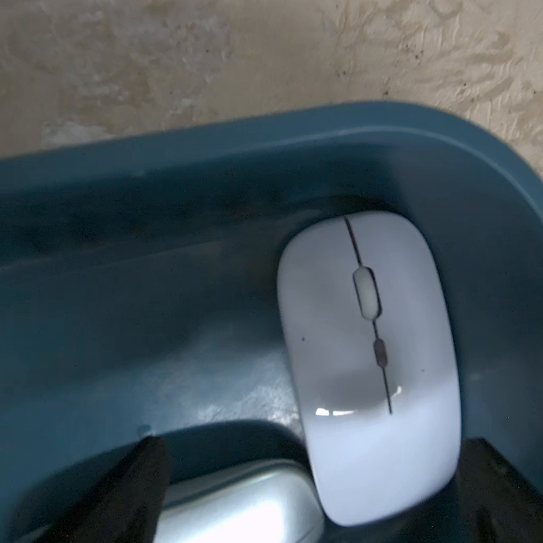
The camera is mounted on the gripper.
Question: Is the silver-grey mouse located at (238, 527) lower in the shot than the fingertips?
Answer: Yes

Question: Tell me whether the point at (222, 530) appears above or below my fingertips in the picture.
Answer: Below

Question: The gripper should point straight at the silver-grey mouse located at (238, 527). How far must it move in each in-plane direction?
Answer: Left by 3 centimeters and down by 4 centimeters

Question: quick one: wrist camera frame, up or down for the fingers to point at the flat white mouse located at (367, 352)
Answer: Up

